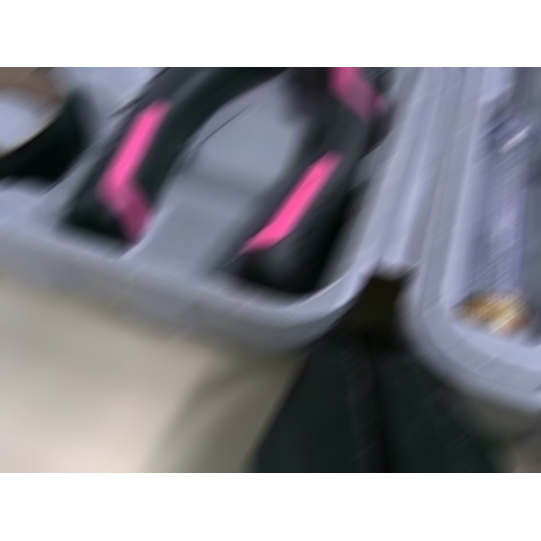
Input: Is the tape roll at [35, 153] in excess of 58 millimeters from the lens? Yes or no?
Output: yes
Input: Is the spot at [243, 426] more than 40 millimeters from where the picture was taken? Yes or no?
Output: yes
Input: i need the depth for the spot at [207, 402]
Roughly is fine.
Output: 89 millimeters
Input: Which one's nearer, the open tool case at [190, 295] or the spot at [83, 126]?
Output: the open tool case at [190, 295]
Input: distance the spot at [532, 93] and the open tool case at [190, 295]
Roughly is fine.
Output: 112 millimeters
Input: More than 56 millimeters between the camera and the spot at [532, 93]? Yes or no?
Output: yes
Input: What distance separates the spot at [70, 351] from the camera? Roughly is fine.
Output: 94 millimeters
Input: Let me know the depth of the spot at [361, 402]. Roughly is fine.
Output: 68 millimeters
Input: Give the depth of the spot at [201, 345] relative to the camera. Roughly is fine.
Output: 95 millimeters
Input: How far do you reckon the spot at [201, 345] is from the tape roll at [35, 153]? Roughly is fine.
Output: 50 millimeters
